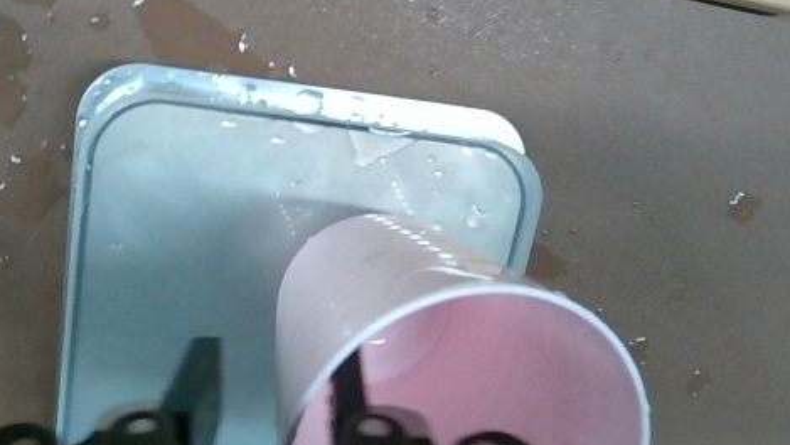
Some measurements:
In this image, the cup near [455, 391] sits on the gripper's right.
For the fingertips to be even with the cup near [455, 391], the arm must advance 2.8 cm.
